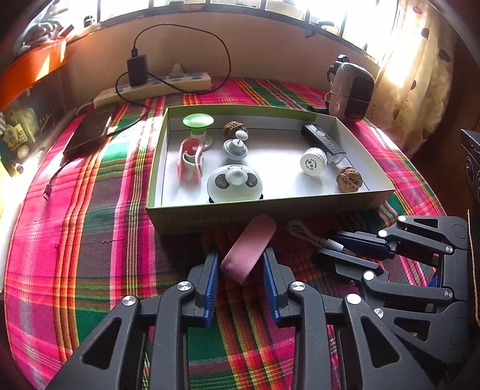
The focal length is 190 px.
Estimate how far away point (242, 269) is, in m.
0.104
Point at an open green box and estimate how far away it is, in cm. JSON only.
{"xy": [210, 217], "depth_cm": 11.9}
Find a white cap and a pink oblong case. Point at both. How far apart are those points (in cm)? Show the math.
White cap: pixel (313, 161), depth: about 17.6 cm
Pink oblong case: pixel (249, 249), depth: about 11.1 cm
Difference in the image plane: about 9.9 cm
Depth difference = 17.6 - 11.1 = 6.5 cm
Straight-line distance = sqrt(difference in the image plane^2 + depth difference^2) = sqrt(9.9^2 + 6.5^2) = 11.8 cm
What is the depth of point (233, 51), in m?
0.354
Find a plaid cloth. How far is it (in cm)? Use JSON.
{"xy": [90, 240], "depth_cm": 11.6}
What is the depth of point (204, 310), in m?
0.068
